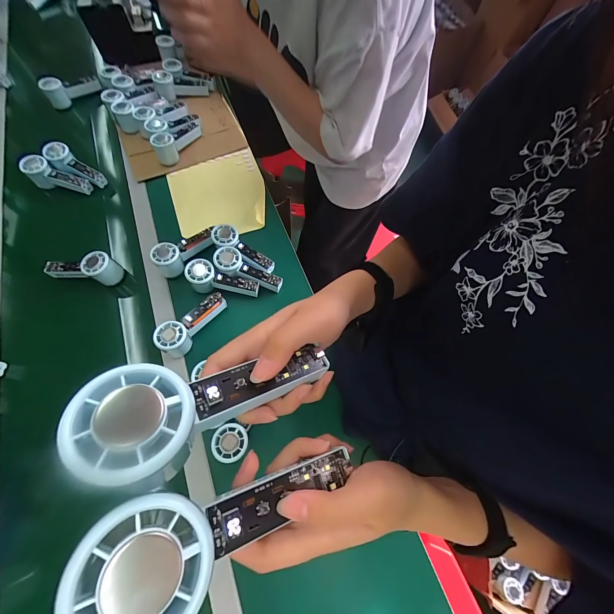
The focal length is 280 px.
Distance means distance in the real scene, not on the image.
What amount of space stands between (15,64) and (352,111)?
1.387 metres

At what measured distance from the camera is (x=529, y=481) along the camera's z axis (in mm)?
201

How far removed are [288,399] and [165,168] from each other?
78.2cm

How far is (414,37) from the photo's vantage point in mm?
484

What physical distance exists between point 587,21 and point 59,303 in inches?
39.60

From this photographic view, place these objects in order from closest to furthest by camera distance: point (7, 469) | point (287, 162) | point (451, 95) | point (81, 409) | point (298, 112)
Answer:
point (81, 409) < point (298, 112) < point (7, 469) < point (287, 162) < point (451, 95)

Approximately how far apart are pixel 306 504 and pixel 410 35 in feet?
2.197

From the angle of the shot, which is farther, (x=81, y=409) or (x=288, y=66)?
(x=288, y=66)

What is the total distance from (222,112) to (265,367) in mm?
893

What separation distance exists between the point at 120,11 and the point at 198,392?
3.832ft

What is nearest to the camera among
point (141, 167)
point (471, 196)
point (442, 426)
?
point (471, 196)

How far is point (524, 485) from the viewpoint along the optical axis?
0.204 meters

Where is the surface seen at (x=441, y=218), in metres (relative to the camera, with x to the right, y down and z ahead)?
(0.127, -0.083, 0.267)

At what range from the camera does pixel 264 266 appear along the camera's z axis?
62.7 cm

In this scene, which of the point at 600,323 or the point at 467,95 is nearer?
the point at 600,323

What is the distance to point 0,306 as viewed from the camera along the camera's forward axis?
0.617 meters

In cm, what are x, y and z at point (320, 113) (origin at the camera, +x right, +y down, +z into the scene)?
(2.2, -32.1, 47.3)

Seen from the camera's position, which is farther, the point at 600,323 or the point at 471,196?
the point at 471,196

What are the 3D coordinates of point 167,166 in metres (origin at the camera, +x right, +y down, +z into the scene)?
(-0.370, -0.371, 0.752)

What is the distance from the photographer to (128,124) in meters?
0.764

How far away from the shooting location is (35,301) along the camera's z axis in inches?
27.53

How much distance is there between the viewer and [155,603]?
121mm

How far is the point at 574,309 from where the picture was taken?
186mm
